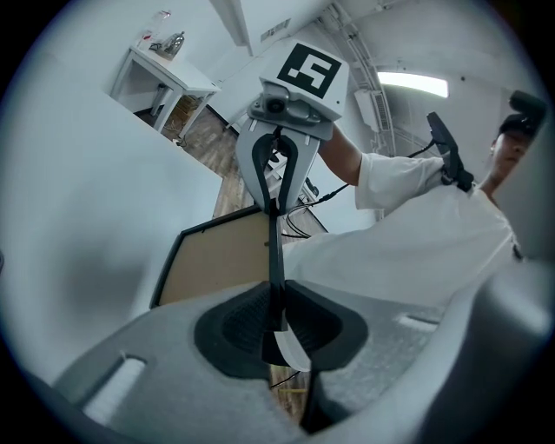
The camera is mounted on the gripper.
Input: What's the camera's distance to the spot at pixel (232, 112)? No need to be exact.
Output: 95 inches
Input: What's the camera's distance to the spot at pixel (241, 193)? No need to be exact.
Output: 74 inches
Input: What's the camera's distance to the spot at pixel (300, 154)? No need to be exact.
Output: 6 inches
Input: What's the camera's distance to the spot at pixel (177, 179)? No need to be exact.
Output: 10 inches
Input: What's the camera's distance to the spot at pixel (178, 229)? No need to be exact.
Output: 9 inches
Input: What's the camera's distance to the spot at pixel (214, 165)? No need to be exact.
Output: 63 inches
